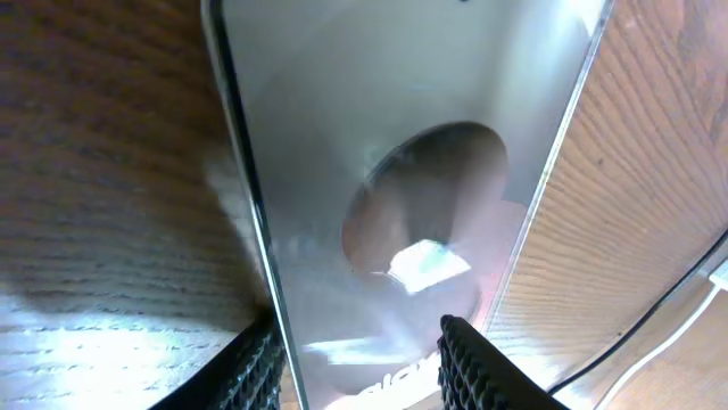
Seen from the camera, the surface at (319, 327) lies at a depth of 96 millimeters.
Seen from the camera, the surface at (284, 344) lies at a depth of 76 millimeters.
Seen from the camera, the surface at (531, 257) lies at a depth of 154 millimeters.
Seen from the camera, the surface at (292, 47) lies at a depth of 56 millimeters.
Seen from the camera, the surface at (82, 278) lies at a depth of 63 millimeters.
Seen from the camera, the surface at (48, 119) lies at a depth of 49 millimeters.
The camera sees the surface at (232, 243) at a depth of 75 millimeters.
